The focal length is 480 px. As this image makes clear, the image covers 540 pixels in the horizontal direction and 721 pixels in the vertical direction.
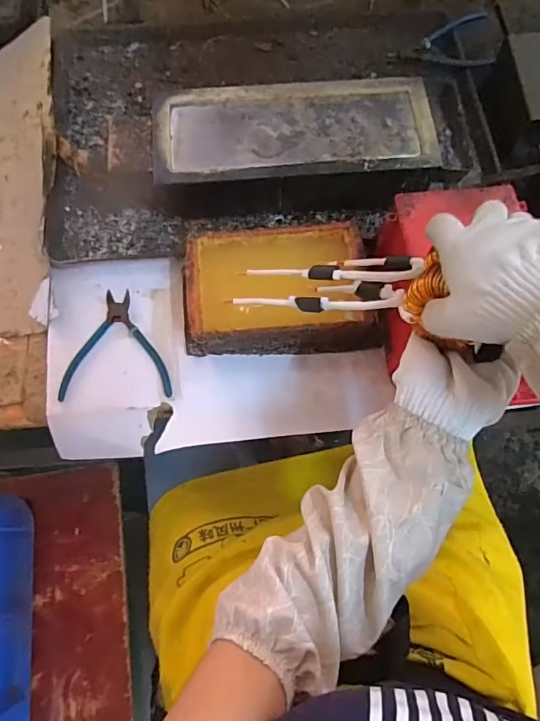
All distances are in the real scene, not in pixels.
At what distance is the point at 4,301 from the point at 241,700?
542 millimetres

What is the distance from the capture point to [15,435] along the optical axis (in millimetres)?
1212

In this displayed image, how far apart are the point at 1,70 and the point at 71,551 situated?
69.3 cm

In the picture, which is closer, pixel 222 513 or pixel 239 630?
pixel 239 630

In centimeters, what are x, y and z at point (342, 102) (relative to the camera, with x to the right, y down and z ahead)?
(9.2, -32.6, 60.8)

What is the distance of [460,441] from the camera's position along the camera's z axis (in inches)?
13.90

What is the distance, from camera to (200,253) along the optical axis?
1.800 ft

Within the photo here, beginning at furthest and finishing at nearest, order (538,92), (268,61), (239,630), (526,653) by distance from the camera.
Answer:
(268,61)
(538,92)
(526,653)
(239,630)

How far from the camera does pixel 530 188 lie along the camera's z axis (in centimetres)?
67.3

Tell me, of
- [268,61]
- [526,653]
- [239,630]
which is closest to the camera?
[239,630]

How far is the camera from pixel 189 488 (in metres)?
0.625

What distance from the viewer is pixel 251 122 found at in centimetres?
58.9

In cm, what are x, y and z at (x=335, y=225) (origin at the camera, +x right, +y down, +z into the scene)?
(7.6, -15.7, 56.2)

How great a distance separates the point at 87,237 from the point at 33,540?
39.3cm

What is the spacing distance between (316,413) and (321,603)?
0.816ft

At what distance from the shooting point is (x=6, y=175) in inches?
26.40

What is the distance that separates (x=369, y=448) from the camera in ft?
1.192

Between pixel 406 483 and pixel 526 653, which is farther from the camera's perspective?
pixel 526 653

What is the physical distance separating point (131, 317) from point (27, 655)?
0.413m

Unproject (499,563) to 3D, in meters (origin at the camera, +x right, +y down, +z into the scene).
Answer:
(0.258, 0.227, 0.539)

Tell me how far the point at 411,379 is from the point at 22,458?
114.4 cm

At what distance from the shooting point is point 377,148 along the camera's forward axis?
579mm

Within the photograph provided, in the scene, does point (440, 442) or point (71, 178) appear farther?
point (71, 178)
